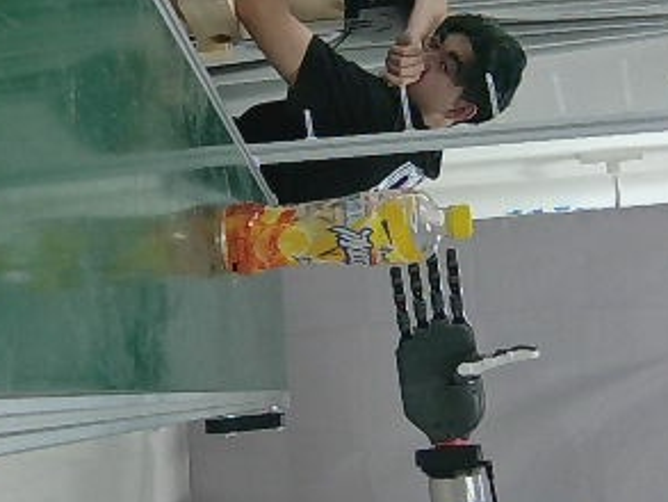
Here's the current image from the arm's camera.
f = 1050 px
Operator: Please verify whether the lens is less than 70 centimetres from the spot at (555, 366). Yes or no?
Robot: no
Operator: If you measured from the camera, how much farther would the spot at (121, 311) be than the spot at (42, 443)?
Robot: 14 centimetres
Operator: how far behind the spot at (447, 366), depth-wise, is the spot at (625, 446)?
Robot: 34 centimetres
Operator: what is distance of the spot at (587, 215) to the camera
Robot: 176 centimetres
Operator: How far does the camera sit from the spot at (290, 487)?
Robot: 172 centimetres
